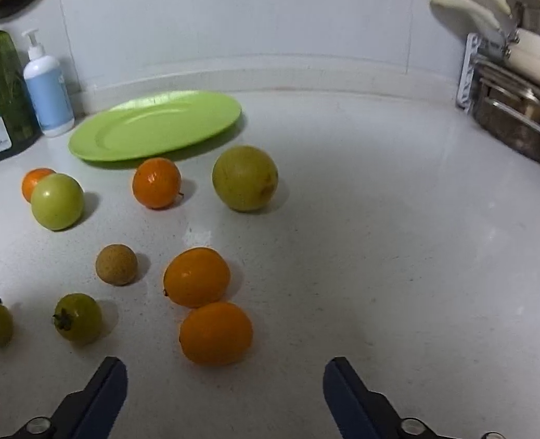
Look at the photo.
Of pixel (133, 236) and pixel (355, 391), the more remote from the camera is pixel (133, 236).
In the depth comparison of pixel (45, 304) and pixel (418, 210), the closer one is pixel (45, 304).
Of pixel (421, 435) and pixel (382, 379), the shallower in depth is pixel (421, 435).
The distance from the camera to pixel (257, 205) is 0.233 m.
